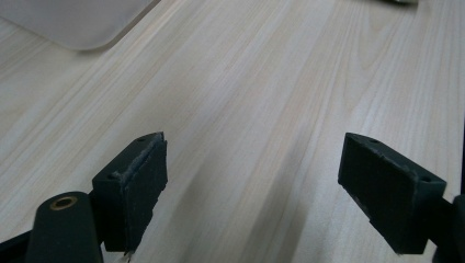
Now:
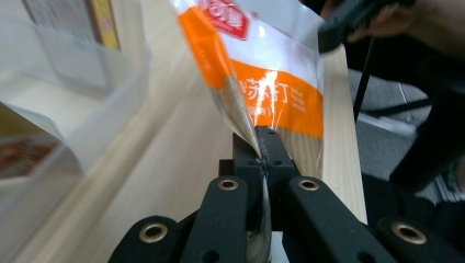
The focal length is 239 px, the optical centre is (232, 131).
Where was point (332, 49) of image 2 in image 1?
moved
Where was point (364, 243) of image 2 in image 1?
on the gripper
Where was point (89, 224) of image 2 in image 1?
[189, 11]
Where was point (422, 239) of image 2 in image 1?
on the gripper
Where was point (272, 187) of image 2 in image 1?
on the gripper
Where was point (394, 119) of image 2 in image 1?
out of view
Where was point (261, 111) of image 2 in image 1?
out of view
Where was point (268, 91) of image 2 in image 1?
out of view
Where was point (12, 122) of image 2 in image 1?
out of view
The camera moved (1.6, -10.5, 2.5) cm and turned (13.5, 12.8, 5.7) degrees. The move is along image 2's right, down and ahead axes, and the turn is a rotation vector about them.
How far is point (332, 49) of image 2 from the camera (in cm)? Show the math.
Same point in image 1: it moved, so can't triangulate
Estimated depth: about 16.2 cm
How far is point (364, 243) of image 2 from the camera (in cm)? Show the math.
Same point in image 1: it moves with the camera, so can't triangulate
Estimated depth: about 5.0 cm
